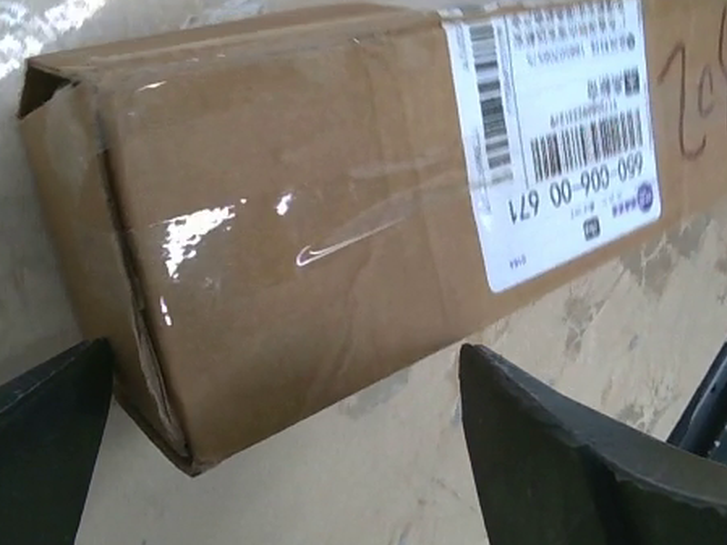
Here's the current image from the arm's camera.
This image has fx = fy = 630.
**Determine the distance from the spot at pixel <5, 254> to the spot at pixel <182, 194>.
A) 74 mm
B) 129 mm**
A) 74 mm

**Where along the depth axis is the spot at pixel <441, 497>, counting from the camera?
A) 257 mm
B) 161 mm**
A) 257 mm

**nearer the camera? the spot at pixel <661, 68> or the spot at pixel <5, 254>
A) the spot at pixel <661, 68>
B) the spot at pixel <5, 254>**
B) the spot at pixel <5, 254>

